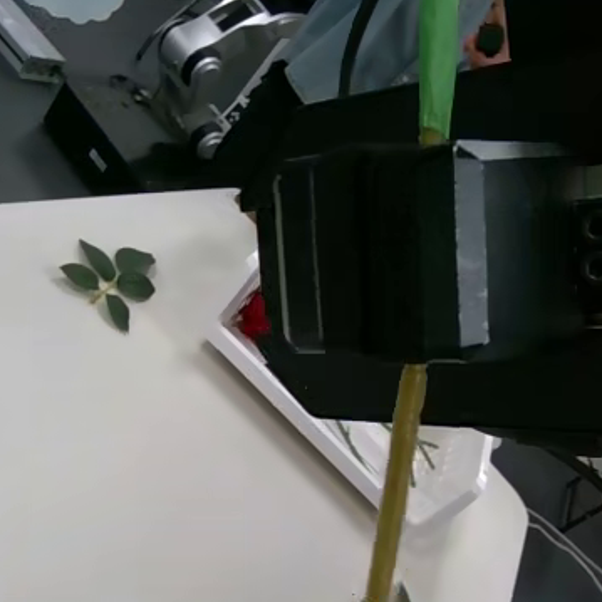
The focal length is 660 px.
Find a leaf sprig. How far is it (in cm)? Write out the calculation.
Location: (128, 274)
Edge pixels: (84, 257), (146, 300)
Size in the image = sqrt((146 - 84)^2 + (300 - 257)^2) = 75 px
Actual size: about 7.8 cm
Depth = focal length * actual size / size in the image = 660 * 7.8 / 75 = 68.6 cm
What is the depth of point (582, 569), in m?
2.882
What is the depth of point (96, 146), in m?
2.144
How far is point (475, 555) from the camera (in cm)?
87.5
